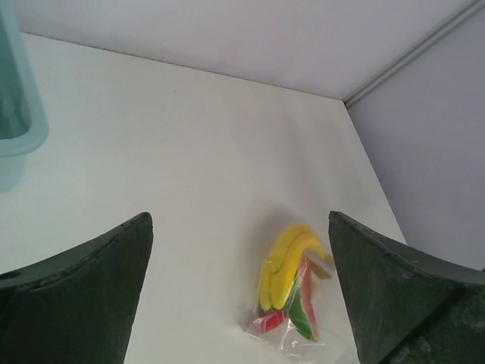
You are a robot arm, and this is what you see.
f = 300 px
> From the wrist camera, does the watermelon slice at (300, 309) show up left or right of the gripper?
Right
> Would the hand remain short of the watermelon slice at (300, 309) following a 2.3 centimetres forward move along its axis? (yes/no)
Yes
